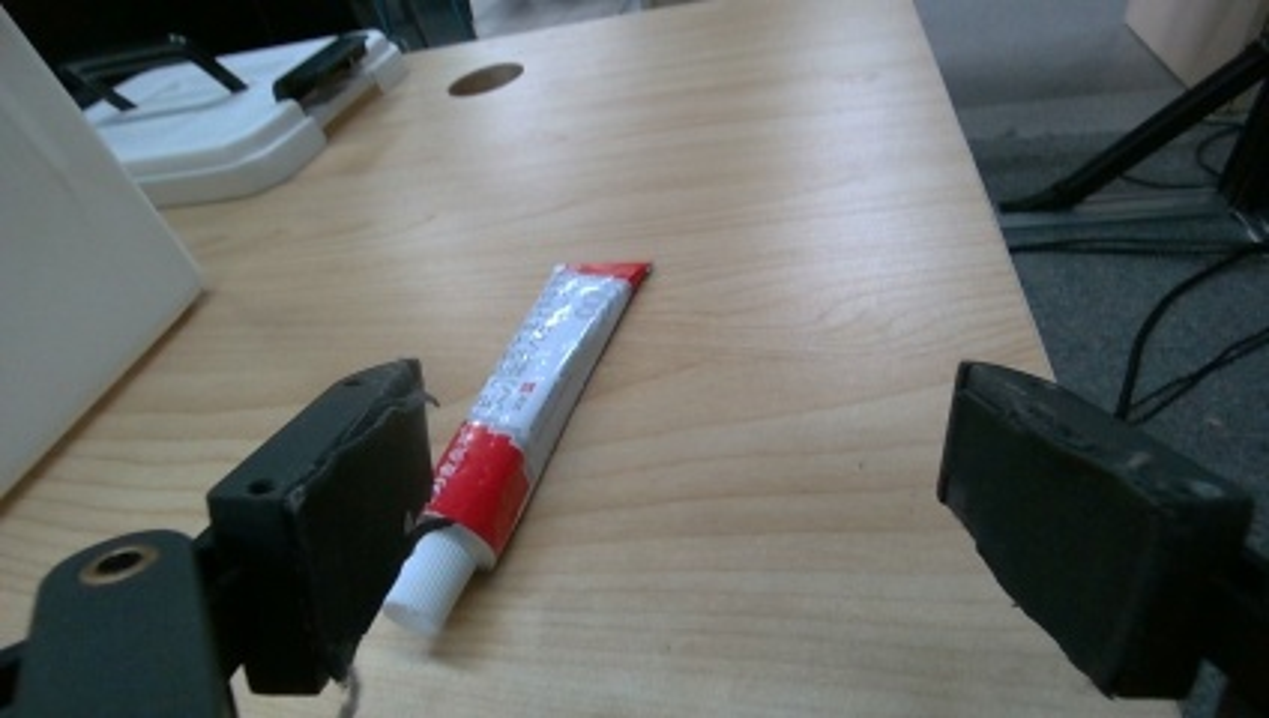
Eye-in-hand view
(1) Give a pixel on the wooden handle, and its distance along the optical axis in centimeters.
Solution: no wooden handle visible
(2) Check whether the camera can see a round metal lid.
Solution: nope
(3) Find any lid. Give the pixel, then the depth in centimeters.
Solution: (225, 127), 35.3 centimeters
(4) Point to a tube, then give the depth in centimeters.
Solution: (534, 405), 16.2 centimeters
